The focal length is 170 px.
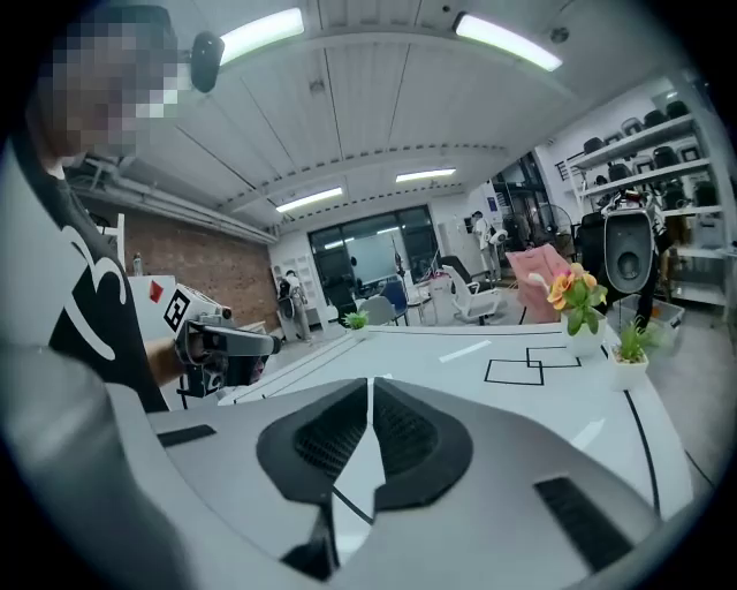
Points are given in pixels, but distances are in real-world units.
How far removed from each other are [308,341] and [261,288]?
66.20 inches

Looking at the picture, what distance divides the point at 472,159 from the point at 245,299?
5.62 meters

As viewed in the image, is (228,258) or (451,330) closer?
(451,330)

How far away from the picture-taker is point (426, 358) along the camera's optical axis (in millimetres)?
381

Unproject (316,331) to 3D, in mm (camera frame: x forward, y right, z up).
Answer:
(4248, -1370, -938)

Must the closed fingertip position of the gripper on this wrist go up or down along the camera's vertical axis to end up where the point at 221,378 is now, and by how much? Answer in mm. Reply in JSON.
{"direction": "down", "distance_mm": 77}

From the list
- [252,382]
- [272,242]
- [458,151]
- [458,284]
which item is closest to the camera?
[252,382]

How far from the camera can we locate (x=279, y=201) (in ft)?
10.18

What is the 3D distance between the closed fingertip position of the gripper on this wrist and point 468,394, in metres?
0.24

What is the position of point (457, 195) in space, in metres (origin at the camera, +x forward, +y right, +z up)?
(4.430, 2.585, 2.928)

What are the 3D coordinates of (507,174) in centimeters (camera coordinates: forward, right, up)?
(464.5, 502.9, 439.9)

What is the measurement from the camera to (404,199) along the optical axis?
14.436ft

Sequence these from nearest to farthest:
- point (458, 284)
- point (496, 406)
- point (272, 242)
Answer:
point (496, 406) < point (458, 284) < point (272, 242)

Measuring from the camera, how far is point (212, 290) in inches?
89.08

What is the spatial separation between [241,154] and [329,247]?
9.977 feet

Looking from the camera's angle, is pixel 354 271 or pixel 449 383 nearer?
pixel 449 383

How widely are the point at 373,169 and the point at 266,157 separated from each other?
1.96 metres

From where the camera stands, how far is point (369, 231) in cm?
451.0

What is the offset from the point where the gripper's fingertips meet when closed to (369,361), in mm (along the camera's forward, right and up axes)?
(341, 4, -126)

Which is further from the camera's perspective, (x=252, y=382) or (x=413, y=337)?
(x=413, y=337)

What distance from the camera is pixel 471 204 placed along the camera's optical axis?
4477 mm

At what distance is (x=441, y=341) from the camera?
43.4cm

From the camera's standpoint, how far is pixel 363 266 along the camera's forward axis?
4640 mm

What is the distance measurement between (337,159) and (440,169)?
6.210ft

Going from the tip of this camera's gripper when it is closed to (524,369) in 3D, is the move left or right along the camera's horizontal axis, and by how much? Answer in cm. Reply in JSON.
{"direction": "right", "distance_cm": 27.5}

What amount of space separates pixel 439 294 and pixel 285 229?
438.3 cm

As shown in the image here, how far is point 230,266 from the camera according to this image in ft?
9.24
